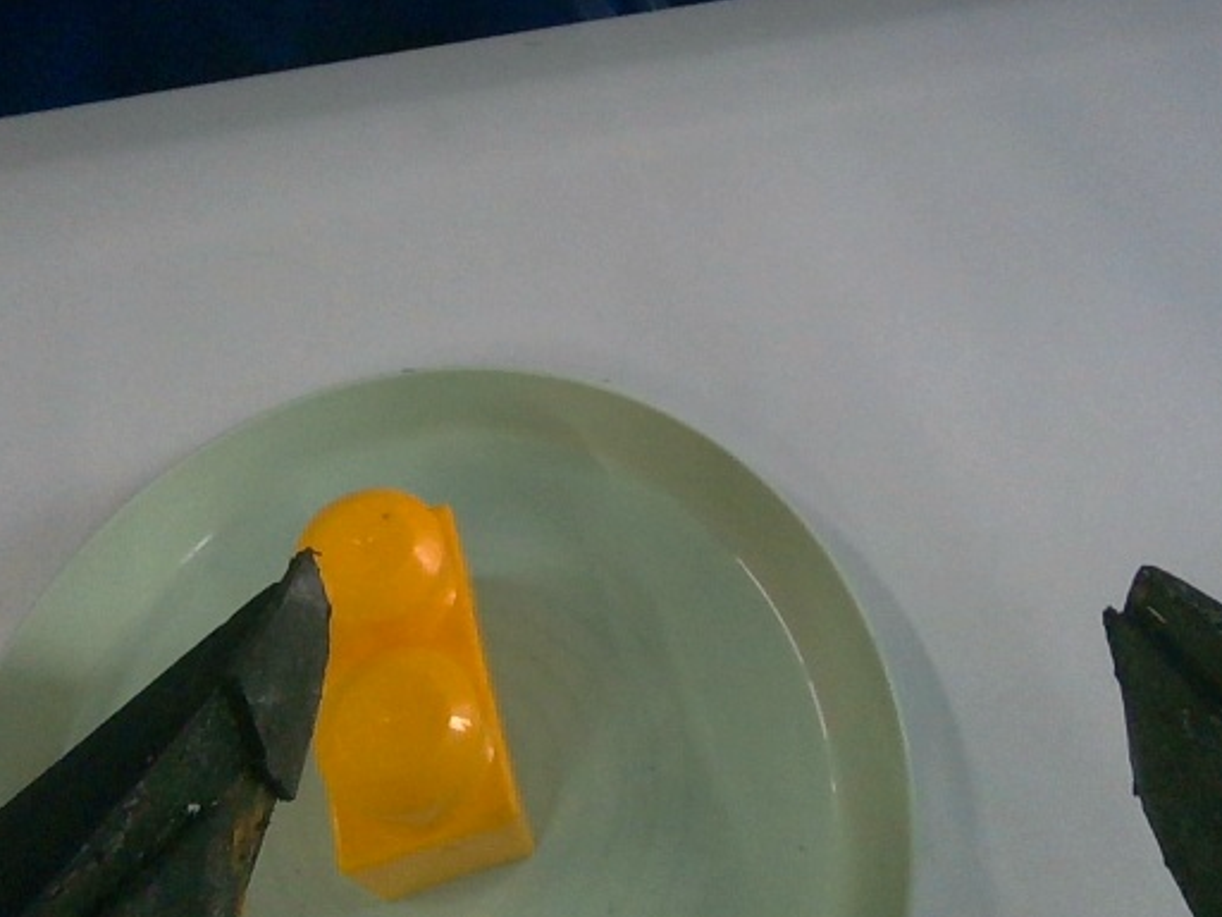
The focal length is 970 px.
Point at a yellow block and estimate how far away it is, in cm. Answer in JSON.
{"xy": [406, 698], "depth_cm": 15.4}
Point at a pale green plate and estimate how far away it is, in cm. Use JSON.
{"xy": [800, 622], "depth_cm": 21.3}
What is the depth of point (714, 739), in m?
0.204
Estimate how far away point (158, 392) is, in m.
0.261
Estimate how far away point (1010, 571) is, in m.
0.232
